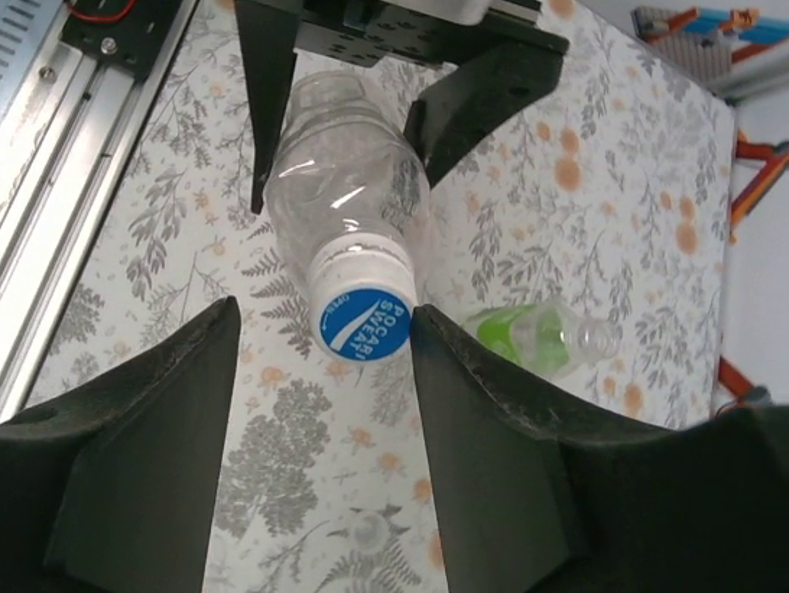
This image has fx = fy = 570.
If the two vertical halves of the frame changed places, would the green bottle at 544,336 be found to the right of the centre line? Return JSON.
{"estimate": "no"}
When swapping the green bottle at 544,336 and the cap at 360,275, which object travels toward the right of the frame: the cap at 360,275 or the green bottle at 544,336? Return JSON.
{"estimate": "the cap"}
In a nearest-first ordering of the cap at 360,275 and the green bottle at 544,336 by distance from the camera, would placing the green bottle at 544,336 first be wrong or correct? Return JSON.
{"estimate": "wrong"}
